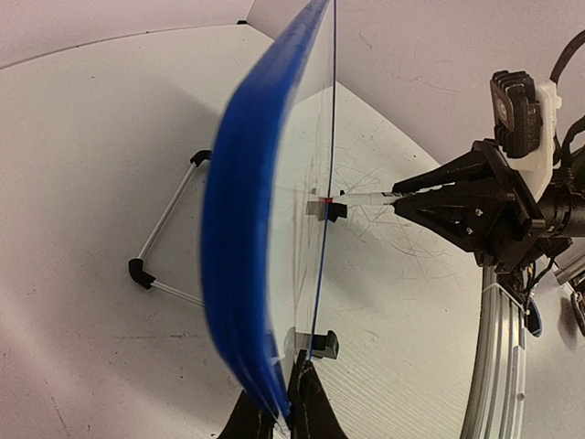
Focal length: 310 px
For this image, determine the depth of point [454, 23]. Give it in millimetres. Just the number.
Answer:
485
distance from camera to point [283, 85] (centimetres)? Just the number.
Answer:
4.6
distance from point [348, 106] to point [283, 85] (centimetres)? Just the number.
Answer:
58.5
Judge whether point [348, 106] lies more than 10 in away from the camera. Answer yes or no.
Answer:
yes
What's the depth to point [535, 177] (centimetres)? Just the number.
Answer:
16.9
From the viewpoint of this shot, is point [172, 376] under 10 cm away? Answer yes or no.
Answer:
no
